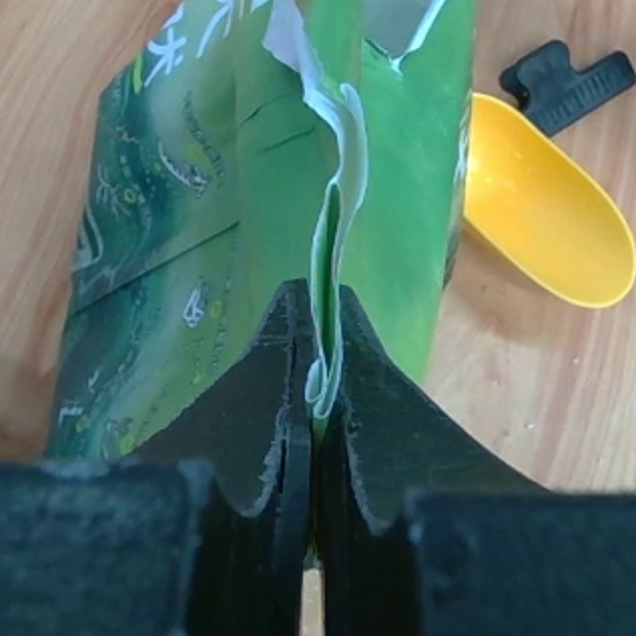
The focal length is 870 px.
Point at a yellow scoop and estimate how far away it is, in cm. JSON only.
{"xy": [536, 207], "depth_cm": 40.9}
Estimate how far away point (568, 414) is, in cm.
41.3
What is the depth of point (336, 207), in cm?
13.5
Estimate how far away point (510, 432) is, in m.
0.407
